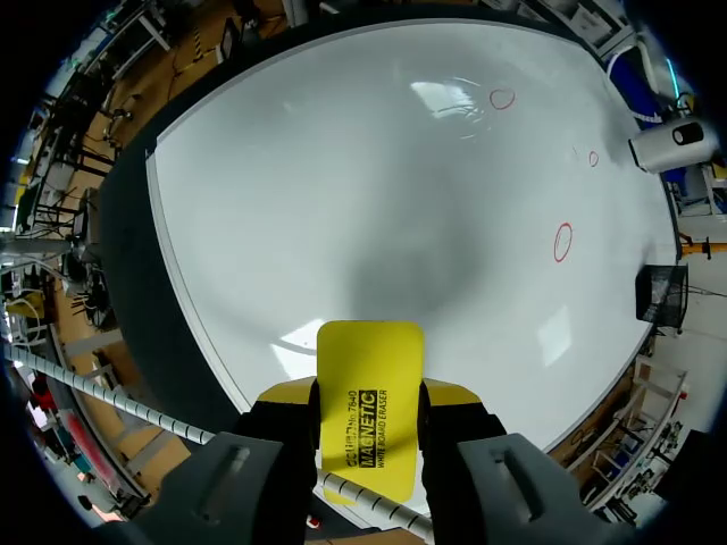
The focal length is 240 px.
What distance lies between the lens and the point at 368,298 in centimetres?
17.6

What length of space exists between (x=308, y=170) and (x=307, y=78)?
0.355 feet

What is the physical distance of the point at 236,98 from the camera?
0.16 metres

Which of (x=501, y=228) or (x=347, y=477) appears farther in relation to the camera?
(x=501, y=228)

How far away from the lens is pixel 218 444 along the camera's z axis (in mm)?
45

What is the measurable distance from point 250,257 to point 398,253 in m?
0.12

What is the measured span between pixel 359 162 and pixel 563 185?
0.693 ft

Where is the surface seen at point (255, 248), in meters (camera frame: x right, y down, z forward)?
(-0.090, -0.024, 0.172)

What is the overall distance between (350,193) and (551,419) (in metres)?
0.33

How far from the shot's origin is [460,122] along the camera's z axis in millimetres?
170

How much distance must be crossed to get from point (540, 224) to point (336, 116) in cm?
20.5

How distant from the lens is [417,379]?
0.315ft

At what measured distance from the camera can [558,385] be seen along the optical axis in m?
0.18

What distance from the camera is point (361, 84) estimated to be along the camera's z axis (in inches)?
6.56

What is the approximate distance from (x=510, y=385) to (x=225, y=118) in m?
0.38

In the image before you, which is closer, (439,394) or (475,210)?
(439,394)

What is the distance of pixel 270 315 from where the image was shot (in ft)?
0.57

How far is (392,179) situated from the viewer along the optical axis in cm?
17.2

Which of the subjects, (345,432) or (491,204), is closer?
(345,432)

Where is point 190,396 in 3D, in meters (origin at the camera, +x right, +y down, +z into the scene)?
(-0.189, 0.125, 0.177)

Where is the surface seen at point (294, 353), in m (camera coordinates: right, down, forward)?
(-0.059, 0.060, 0.177)
